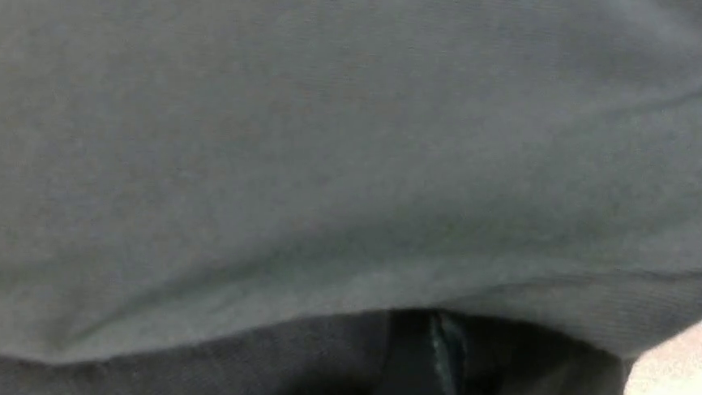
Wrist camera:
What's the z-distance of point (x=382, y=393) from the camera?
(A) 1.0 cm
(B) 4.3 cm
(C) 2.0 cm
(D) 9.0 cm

D

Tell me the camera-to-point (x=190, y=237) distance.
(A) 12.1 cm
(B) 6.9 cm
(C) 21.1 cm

A

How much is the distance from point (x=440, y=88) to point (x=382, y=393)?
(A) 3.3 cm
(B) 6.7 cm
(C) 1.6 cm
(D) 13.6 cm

B

